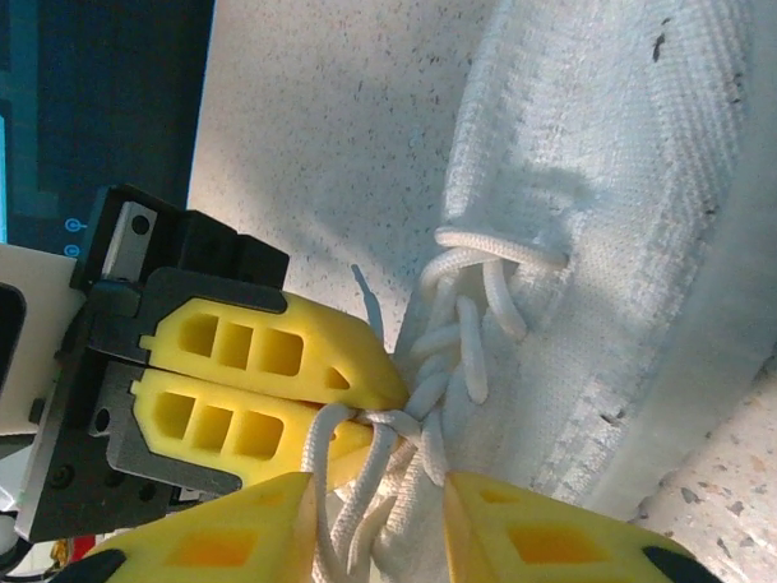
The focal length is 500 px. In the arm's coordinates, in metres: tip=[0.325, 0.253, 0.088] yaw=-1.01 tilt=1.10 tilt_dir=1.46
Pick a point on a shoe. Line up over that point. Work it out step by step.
Shoe: pixel (613, 179)
Spot straight below the gripper: (546, 468)
Offset right in the image ≈ 0.022 m
Offset up in the image ≈ 0.064 m
Image right, in the arm's axes = (cos(yaw), sin(yaw)) = (cos(-1.01), sin(-1.01)) = (0.532, -0.847)
Image up, in the arm's axes = (-sin(yaw), cos(yaw)) = (0.847, 0.532)
Move = offset right * image right + offset up * image up = 0.022 * (0.532, -0.847) + 0.064 * (0.847, 0.532) = (0.066, 0.015) m
New position = tip + move = (0.325, 0.253) + (0.066, 0.015) = (0.391, 0.268) m
Distance to move = sqrt(0.066^2 + 0.015^2) = 0.068 m
Lined up before the move (within 0.02 m)? 0.068 >= 0.02, so no
